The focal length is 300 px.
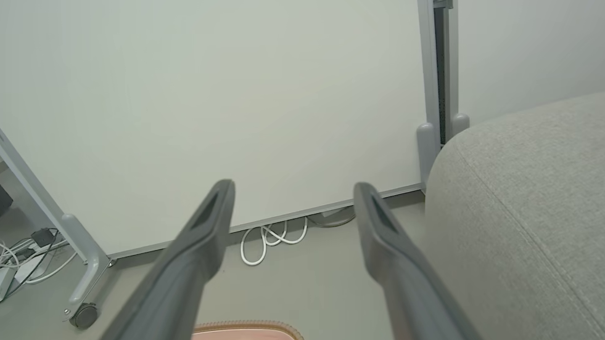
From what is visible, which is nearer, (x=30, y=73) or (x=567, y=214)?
(x=567, y=214)

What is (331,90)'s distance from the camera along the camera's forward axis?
64.4 cm

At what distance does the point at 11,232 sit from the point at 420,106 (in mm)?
1872

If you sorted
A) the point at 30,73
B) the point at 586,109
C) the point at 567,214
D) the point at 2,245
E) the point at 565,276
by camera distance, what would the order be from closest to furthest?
the point at 565,276
the point at 567,214
the point at 586,109
the point at 30,73
the point at 2,245

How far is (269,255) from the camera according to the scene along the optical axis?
31.77 inches

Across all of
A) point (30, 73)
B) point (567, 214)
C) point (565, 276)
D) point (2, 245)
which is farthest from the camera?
point (2, 245)

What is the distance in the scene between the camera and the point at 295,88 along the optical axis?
0.640 metres

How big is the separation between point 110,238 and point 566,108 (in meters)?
1.027

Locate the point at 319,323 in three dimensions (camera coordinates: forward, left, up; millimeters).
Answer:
(602, -34, -311)

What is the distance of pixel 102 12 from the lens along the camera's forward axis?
556 mm

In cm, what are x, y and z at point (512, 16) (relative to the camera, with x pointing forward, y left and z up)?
(58.5, -41.1, 30.2)

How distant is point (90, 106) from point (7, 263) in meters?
0.942

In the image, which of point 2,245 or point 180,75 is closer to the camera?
point 180,75

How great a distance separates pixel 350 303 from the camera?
0.622 meters

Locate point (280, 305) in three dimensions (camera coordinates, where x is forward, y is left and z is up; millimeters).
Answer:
(662, 50, -301)

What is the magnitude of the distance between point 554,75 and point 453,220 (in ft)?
1.716

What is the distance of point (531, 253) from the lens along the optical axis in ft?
0.823

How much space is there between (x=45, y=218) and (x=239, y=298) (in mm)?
1324

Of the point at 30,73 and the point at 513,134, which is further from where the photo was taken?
the point at 30,73

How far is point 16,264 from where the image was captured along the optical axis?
1058mm

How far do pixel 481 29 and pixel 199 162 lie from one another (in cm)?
66.8

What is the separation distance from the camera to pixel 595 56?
0.624 meters

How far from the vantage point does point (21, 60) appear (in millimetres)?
590
